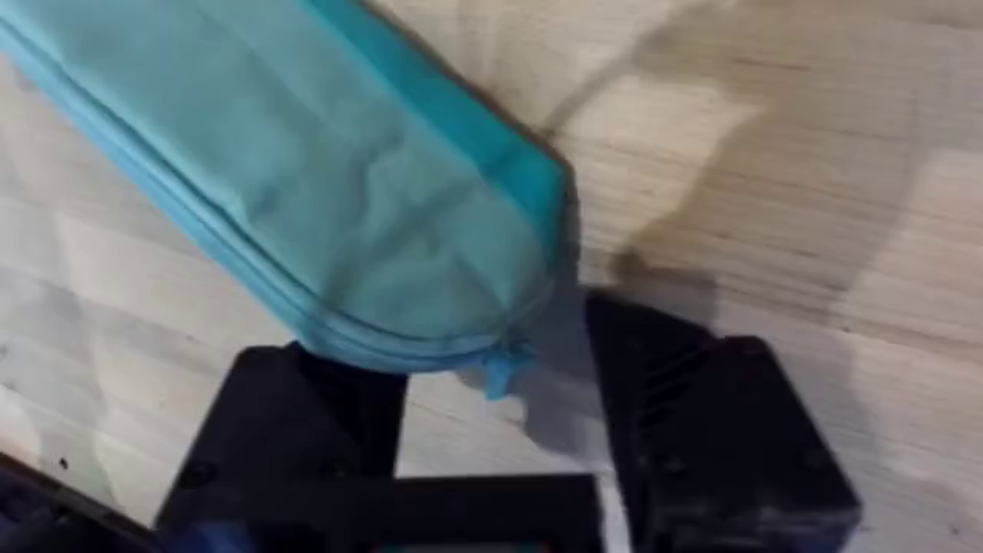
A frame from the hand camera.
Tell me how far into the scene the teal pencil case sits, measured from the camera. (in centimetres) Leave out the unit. 15.5
